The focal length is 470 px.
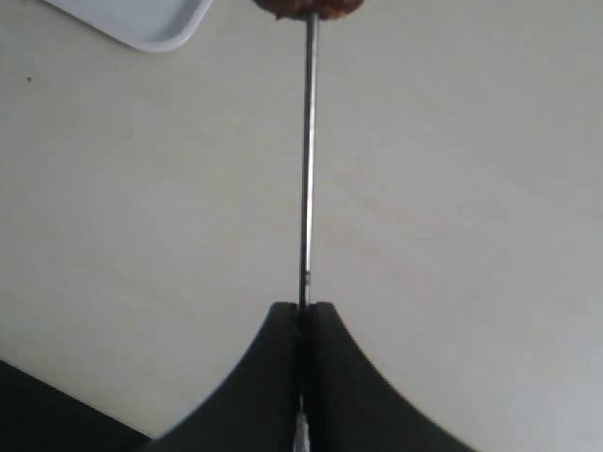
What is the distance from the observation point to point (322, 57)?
1.127ft

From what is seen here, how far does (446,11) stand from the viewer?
1.169 feet

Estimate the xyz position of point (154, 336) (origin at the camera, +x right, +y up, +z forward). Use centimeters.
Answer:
(-9.7, -7.3, 31.6)

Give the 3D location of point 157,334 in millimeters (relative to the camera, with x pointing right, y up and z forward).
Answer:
(-95, -72, 317)

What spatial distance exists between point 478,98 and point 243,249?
20.7 centimetres

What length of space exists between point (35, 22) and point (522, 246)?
37.9 cm

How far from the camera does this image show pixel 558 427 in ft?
1.10

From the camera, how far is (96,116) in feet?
1.07

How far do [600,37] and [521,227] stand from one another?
0.550 ft

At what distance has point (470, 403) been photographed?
33.2cm

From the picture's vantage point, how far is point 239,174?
331 mm

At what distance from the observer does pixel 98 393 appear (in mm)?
310

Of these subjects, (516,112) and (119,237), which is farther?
(516,112)

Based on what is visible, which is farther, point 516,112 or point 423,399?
point 516,112

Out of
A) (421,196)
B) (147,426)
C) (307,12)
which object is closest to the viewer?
(307,12)

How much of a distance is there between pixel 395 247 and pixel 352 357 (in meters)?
0.25

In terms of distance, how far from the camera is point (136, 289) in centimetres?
31.8

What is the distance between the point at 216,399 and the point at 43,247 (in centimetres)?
28.6

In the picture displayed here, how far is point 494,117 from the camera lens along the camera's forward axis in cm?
35.2

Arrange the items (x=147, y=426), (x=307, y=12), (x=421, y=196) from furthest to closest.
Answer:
1. (x=421, y=196)
2. (x=147, y=426)
3. (x=307, y=12)

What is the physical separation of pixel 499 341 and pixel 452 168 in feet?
0.41

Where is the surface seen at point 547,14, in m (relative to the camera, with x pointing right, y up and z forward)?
(0.191, 0.164, 0.365)

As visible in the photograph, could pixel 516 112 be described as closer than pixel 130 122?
No
